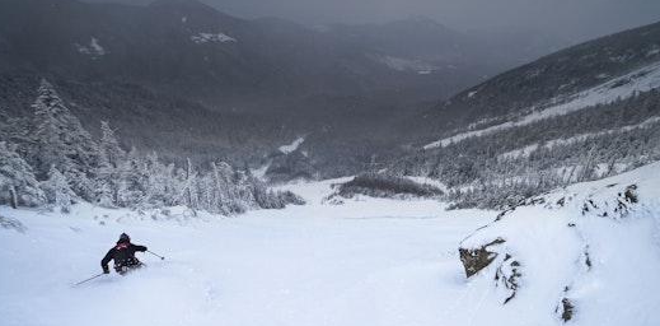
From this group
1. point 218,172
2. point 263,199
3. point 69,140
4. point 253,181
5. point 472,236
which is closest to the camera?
point 472,236

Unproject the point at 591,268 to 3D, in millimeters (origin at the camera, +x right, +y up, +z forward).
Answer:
(7348, -2936, 7760)

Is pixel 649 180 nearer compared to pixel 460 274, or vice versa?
pixel 649 180

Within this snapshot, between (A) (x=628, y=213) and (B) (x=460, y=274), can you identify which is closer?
(A) (x=628, y=213)

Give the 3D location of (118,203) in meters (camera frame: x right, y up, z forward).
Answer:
(-17.79, -3.40, 26.41)

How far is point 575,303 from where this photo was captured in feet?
24.4

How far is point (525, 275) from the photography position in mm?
9171

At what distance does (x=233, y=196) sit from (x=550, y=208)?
1691 inches

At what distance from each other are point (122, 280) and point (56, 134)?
2504 centimetres

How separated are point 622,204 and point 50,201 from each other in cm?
2945

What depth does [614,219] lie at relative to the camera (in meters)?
8.18

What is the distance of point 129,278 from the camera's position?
1084 cm

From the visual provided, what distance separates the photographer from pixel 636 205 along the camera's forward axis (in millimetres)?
7751

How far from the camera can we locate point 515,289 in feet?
30.0

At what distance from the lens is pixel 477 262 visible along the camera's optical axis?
11.4 m

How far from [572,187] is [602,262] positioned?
175 inches

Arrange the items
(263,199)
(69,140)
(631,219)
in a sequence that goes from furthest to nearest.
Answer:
(263,199) → (69,140) → (631,219)

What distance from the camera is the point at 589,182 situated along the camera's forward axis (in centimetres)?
1071

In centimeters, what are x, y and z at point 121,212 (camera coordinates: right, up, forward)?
(-1457, -345, 2189)

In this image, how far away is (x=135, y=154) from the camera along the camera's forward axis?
35.8 metres

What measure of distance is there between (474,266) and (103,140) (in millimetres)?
39510

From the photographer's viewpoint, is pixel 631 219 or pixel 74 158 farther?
pixel 74 158

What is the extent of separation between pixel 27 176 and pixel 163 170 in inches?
940
